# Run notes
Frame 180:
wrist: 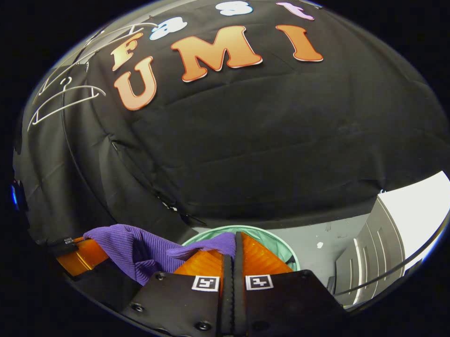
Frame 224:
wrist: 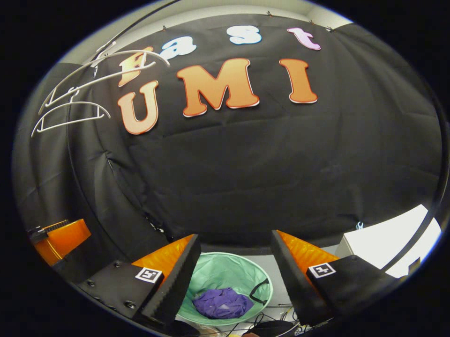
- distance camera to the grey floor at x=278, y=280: 73.0 cm
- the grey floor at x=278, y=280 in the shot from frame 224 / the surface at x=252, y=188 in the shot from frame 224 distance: 82.7 cm
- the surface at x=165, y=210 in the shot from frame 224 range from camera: 88.0 cm
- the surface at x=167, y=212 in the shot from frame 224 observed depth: 88.4 cm
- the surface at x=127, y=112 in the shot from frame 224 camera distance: 70.6 cm
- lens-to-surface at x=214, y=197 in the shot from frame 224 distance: 80.9 cm
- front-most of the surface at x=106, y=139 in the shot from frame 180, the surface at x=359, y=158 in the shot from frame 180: the surface at x=359, y=158 in the shot from frame 180
